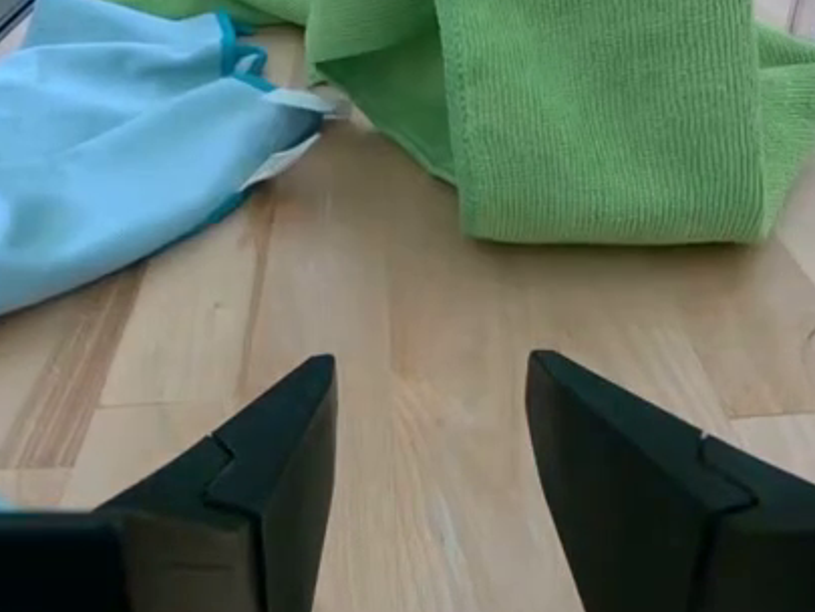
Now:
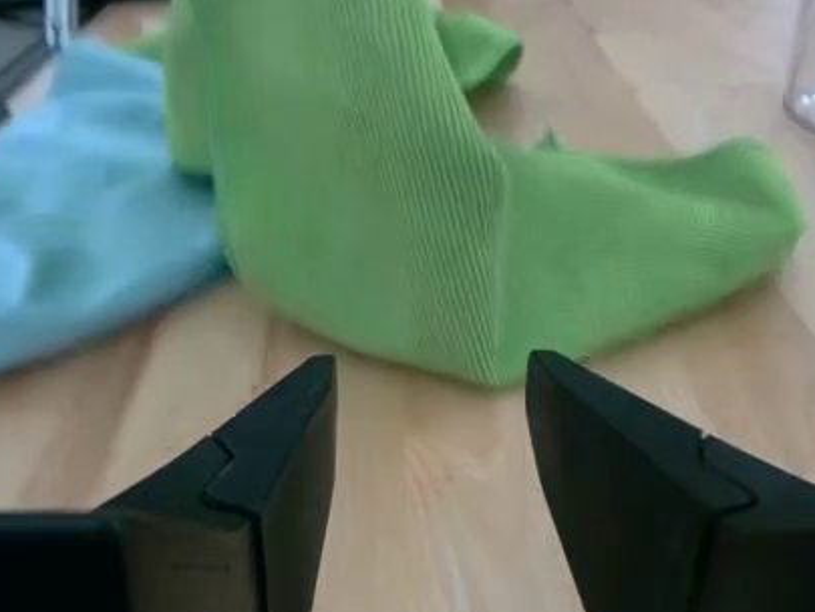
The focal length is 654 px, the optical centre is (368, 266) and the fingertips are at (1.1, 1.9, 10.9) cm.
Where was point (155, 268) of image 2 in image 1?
[141, 216]
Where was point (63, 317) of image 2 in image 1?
[45, 265]
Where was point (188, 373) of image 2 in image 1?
[174, 322]
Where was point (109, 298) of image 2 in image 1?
[93, 247]
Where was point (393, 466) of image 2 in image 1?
[379, 407]
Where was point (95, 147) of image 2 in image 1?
[78, 96]
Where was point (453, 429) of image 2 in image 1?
[443, 375]
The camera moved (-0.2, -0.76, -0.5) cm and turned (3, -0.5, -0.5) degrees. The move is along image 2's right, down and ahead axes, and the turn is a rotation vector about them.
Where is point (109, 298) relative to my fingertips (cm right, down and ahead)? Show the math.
Match in image 1: (93, 247)
Lens distortion: small
With the camera's turn undone = (93, 247) rotated by (-3, 0.5, 0.5) degrees = (100, 279)
Parallax in y = 279 − 298 = -19 px
Pixels from centre = 279 − 266 = 13 px
Depth = (focal length × move down − pixels from centre × move ahead) ÷ parallax = (654 × (-0.76) − 13 × (-0.5)) ÷ (-19) = (-497.04 − (-6.5)) ÷ (-19) = -490.54 ÷ (-19) = 25.8 cm
Right of the camera = (x − centre x) × depth ÷ focal length = (109 − 368) × 25.8 ÷ 654 = -10.2 cm
Down from the camera = (y − centre y) × depth ÷ focal length = (298 − 266) × 25.8 ÷ 654 = 1.3 cm
From the fingertips = (right, down, depth) − fingertips = (-10.2, 1.3, 25.8) − (1.1, 1.9, 10.9) = (-11.3, -0.6, 14.9) cm
Between the fingers? no
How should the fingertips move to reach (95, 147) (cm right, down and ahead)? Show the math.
Match in image 1: (78, 96)
Lens distortion: small, but the parallax is too slight for a reliable depth
Estimated depth ≈ 32.2 cm
Right of the camera = (x − centre x) × depth ÷ focal length = (95 − 368) × 32.2 ÷ 654 = -13.4 cm
Down from the camera = (y − centre y) × depth ÷ focal length = (147 − 266) × 32.2 ÷ 654 = -5.9 cm
From the fingertips = (right, down, depth) − fingertips = (-13.4, -5.9, 32.2) − (1.1, 1.9, 10.9) = (-14.5, -7.8, 21.3) cm
Between the fingers? no
